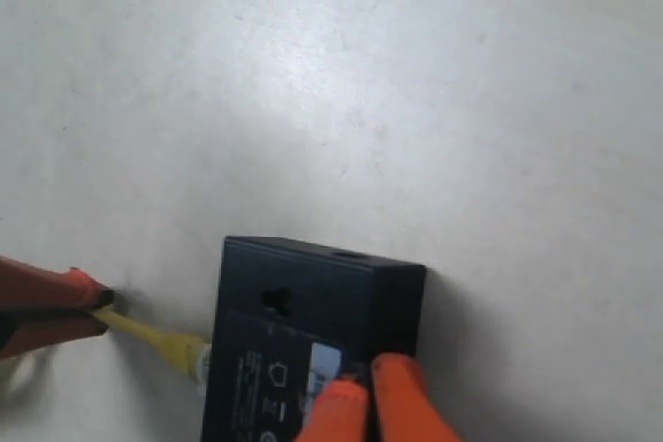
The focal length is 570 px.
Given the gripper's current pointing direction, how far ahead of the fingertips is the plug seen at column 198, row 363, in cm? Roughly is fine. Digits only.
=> 5
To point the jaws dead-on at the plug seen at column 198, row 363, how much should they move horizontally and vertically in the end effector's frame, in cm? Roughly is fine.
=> 5 to the left, 2 down
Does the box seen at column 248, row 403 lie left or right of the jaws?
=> left
